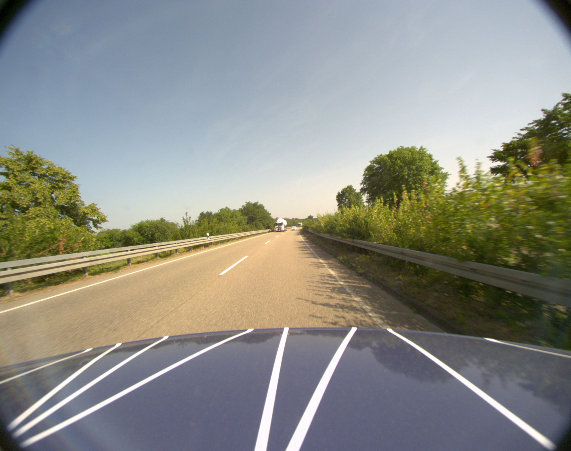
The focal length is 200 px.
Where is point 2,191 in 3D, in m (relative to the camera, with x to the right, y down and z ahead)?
(-18.29, -2.33, 12.92)

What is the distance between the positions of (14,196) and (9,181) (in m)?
3.22

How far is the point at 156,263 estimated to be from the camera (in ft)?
36.7

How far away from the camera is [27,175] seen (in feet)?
42.1

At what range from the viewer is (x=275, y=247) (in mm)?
15910

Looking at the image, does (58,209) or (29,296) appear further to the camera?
(58,209)

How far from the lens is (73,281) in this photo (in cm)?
709

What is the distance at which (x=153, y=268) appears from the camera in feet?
30.2

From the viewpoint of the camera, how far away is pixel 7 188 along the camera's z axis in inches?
468

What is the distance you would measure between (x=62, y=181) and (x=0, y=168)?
2.73m

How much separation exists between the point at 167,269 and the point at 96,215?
1128 cm

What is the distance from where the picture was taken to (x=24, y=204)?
472 inches

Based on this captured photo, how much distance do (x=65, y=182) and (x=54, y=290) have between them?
12.3 metres

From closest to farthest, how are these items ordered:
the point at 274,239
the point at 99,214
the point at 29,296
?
the point at 29,296, the point at 99,214, the point at 274,239

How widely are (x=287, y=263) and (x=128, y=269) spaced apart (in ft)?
24.4

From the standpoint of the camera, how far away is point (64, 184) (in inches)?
572

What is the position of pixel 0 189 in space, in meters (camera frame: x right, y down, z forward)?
(-16.73, -2.25, 11.73)

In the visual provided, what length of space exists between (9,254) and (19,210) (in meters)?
9.15

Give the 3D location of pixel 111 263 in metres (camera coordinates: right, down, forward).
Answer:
(-7.11, 1.46, 8.15)

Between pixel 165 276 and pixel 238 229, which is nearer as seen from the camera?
pixel 165 276

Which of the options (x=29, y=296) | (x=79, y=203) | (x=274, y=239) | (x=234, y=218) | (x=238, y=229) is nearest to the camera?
(x=29, y=296)

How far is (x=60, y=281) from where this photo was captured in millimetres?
6919

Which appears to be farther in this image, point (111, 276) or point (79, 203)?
point (79, 203)
